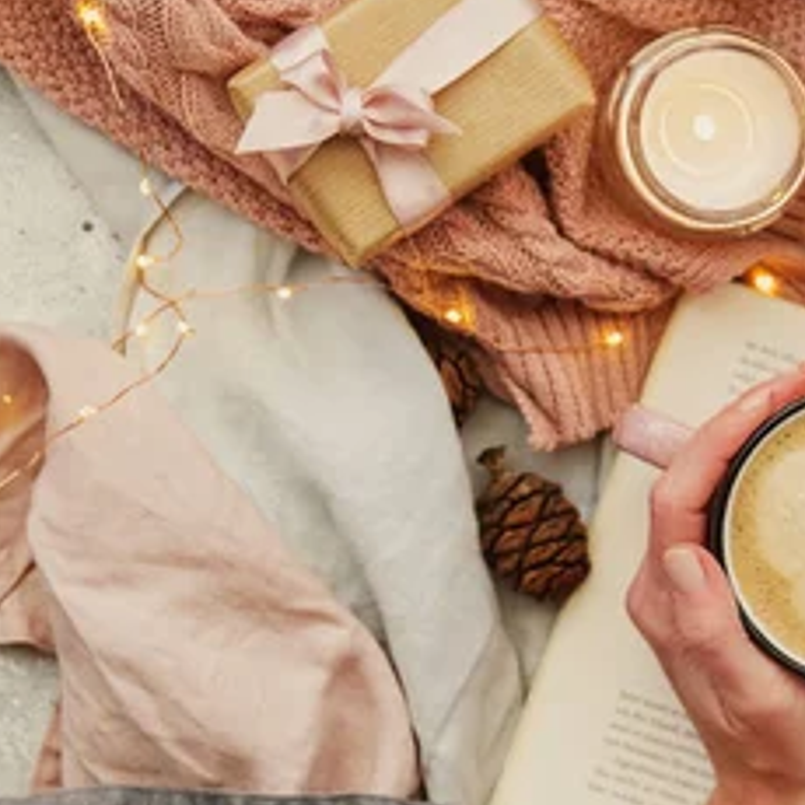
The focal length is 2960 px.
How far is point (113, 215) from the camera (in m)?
0.897
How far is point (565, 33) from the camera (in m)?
0.854
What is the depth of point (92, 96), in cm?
88.3
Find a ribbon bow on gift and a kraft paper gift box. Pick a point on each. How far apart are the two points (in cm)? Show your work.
Ribbon bow on gift: pixel (386, 96), depth ≈ 83.0 cm
Kraft paper gift box: pixel (411, 92), depth ≈ 82.8 cm
Offset in the image plane ≈ 0.7 cm
Depth offset = 83.0 − 82.8 = 0.2 cm
Distance = √(offset in the image plane² + depth offset²) = √(0.7² + 0.2²) = 0.7 cm
